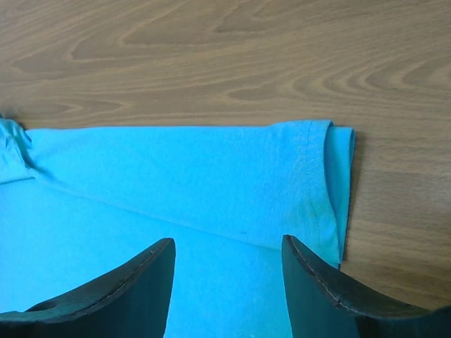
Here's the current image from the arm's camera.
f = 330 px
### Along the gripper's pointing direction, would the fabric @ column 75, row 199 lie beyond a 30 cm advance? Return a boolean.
false

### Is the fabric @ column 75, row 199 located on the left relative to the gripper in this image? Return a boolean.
true

